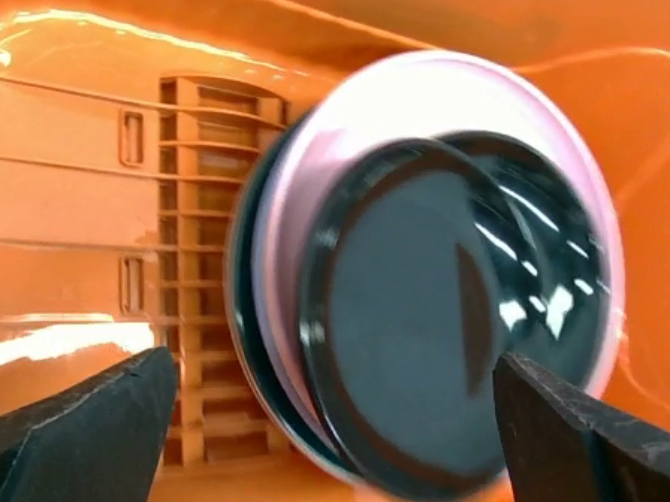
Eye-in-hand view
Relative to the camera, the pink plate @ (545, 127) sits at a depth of 29.3 centimeters.
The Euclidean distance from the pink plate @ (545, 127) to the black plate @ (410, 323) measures 12.7 centimeters.
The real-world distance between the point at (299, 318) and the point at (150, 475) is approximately 9.0 centimeters.
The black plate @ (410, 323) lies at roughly 24.3 centimeters from the camera.
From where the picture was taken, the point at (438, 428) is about 24.0 centimeters away.
